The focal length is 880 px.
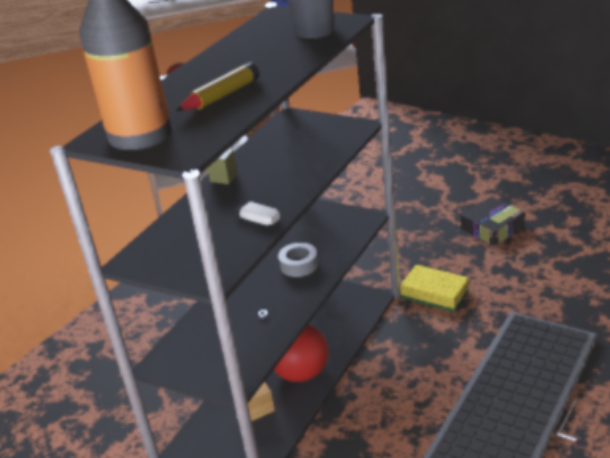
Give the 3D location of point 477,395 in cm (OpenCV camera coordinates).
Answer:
(22.4, 21.7, 112.4)

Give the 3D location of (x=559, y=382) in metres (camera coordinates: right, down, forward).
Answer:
(0.336, 0.203, 1.123)

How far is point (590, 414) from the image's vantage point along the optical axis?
1092 mm

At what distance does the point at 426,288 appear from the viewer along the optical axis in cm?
131.1

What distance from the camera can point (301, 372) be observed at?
1.165 meters

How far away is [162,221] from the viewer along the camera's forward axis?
1.028 metres

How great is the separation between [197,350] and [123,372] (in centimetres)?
8.7

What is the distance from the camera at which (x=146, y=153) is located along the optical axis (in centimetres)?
85.3

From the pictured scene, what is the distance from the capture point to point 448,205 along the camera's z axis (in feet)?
5.060

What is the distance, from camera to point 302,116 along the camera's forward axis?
121.7 centimetres

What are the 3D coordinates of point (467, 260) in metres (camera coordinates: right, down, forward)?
(0.264, 0.050, 1.401)

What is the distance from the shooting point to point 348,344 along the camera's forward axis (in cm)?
125.5

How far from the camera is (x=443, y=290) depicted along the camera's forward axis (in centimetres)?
130.2

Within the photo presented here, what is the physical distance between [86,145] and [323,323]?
53.0cm
